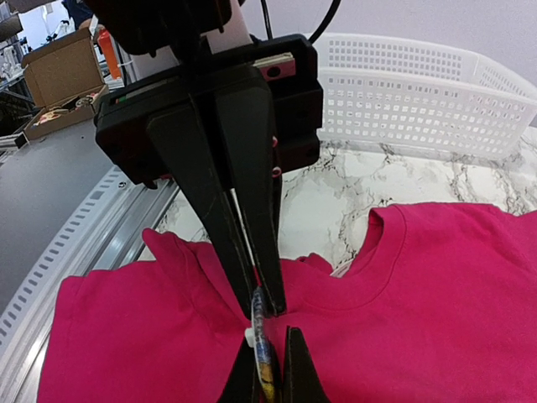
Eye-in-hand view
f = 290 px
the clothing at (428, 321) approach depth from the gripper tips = 5.4 cm
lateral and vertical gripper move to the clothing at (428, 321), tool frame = Right by 11.9 cm / down by 6.6 cm
